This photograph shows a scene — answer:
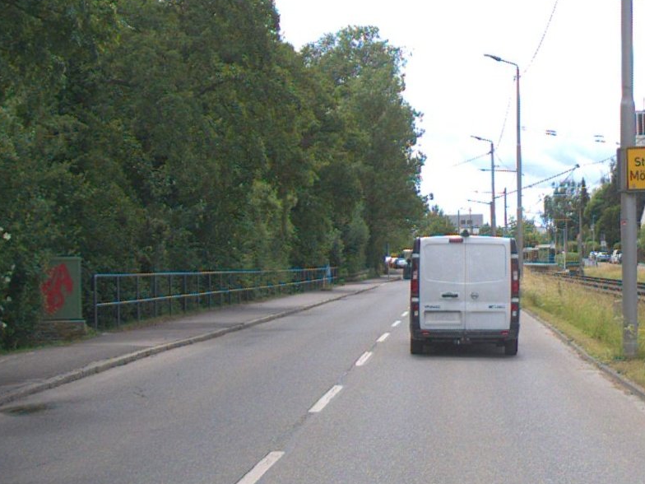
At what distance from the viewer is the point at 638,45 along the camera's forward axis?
775 inches

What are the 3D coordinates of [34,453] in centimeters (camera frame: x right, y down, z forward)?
(-239, 170, 1153)

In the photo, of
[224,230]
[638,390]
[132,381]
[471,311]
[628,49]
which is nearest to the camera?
[638,390]

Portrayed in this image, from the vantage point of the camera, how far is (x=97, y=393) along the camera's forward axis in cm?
1700

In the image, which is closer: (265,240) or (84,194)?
(84,194)

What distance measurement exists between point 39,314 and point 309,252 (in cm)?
4823

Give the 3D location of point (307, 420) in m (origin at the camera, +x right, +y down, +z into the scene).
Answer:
(-0.15, 1.69, 13.38)

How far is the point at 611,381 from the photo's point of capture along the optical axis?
57.2 ft

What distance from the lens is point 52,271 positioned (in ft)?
95.1

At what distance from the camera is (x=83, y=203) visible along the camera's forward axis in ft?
101

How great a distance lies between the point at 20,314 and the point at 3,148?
310cm

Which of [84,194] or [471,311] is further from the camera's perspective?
[84,194]

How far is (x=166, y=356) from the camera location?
23.1m

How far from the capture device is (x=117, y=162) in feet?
131

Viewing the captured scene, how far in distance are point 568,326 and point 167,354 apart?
1021 cm

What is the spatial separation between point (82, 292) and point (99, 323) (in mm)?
729

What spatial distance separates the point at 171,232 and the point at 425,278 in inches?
740

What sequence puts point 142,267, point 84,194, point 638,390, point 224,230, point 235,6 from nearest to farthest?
point 638,390 < point 84,194 < point 235,6 < point 142,267 < point 224,230

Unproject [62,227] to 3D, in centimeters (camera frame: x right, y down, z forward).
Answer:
(-534, -27, 2846)

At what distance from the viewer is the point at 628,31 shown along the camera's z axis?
1965 centimetres

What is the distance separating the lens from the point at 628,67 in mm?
19591

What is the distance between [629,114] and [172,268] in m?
22.9

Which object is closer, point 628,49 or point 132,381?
point 132,381
